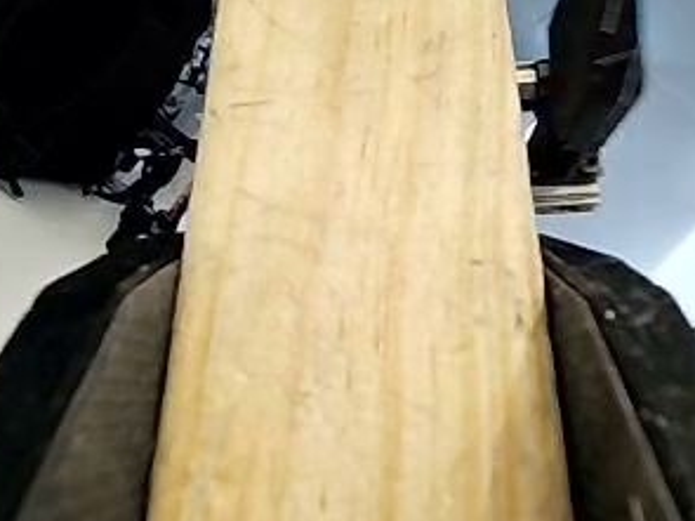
Measured from the camera, the spot at (338, 465) is 7 cm away.
The camera is separated from the spot at (663, 451) by 6 cm.
The scene depth at the spot at (246, 343) is 8 cm.
Going straight from the spot at (630, 352) to the spot at (338, 465) covers 3 cm.
The range from the camera to the spot at (630, 352) is 7 cm.
In camera coordinates, the spot at (406, 451) has a depth of 7 cm.
The distance between the lens and the spot at (382, 302) is 8 cm.
